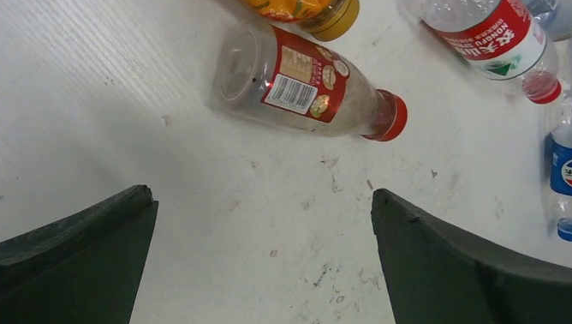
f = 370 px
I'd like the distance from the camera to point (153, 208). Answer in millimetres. 147 mm
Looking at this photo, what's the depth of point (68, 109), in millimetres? 199 mm
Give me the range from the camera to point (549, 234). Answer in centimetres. 58.2 cm
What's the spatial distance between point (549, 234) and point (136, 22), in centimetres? 64.7 cm
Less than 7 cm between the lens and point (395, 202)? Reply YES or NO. NO
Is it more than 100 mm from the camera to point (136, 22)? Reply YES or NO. YES
